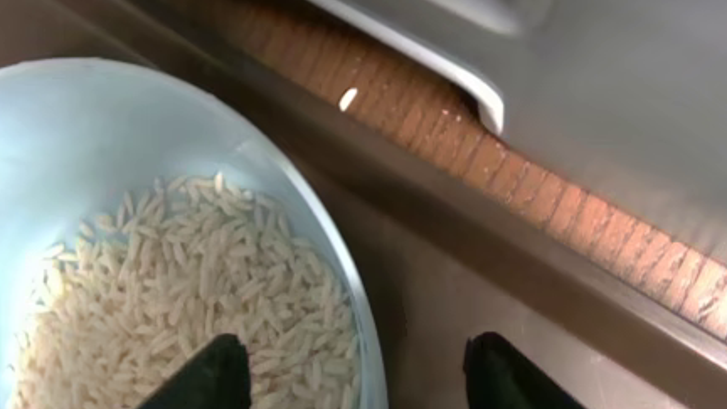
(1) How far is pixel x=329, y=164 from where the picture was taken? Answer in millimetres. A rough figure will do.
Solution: Roughly 133 millimetres.
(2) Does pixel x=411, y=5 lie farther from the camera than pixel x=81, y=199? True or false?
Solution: False.
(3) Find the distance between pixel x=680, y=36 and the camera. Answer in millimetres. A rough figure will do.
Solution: Roughly 53 millimetres.
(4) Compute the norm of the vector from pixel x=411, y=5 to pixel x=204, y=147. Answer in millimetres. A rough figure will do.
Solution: Roughly 58 millimetres.
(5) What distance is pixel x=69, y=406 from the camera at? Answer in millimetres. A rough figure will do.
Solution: Roughly 135 millimetres.
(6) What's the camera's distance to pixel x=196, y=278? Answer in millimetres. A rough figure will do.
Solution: Roughly 131 millimetres.
